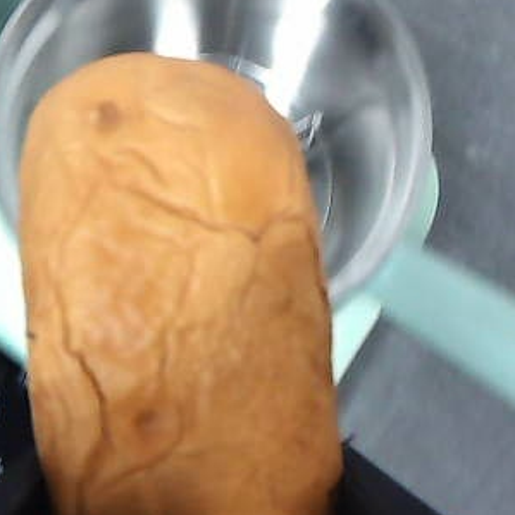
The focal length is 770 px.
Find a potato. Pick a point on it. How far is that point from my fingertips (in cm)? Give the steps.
Where the fingertips would meet: pixel (192, 473), depth ≈ 12.3 cm
Potato: pixel (181, 343), depth ≈ 10.2 cm
Ahead = object depth - fingertip depth = 10.2 - 12.3 = -2.1 cm
Right of the fingertips ≈ -0.2 cm
Down from the fingertips ≈ -2.2 cm
Distance = √(ahead² + right² + down²) = √((-2.1)² + (-0.2)² + (-2.2)²) = 3.0 cm
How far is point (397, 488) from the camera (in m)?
0.105
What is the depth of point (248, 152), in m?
0.109
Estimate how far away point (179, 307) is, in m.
0.102
